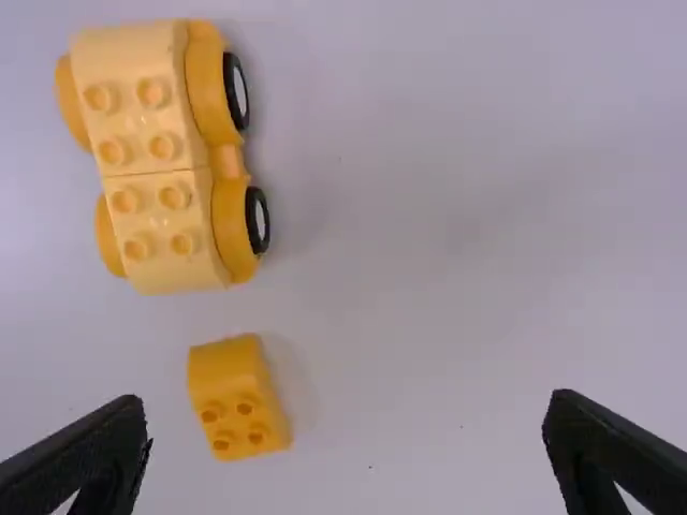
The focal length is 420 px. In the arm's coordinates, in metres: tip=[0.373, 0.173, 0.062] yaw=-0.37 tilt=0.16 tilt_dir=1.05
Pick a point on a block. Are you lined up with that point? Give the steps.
Block: pixel (234, 401)
Where the gripper would land: (342, 277)
Error right in the image ≈ -0.048 m
Error up in the image ≈ -0.050 m
Image right, in the arm's axes = (cos(yaw), sin(yaw)) = (cos(-0.37), sin(-0.37)) = (0.932, -0.362)
Image up, in the arm's axes = (-sin(yaw), cos(yaw)) = (0.362, 0.932)
Move = error right × image right + error up × image up = -0.048 × (0.932, -0.362) + (-0.050) × (0.362, 0.932) = (-0.063, -0.029) m
Target = tip + move = (0.373, 0.173) + (-0.063, -0.029) = (0.310, 0.144) m
Distance to move = √((-0.063)² + (-0.029)²) = 0.069 m
Lined up (within 0.02 m)? 0.069 ≥ 0.02, so no
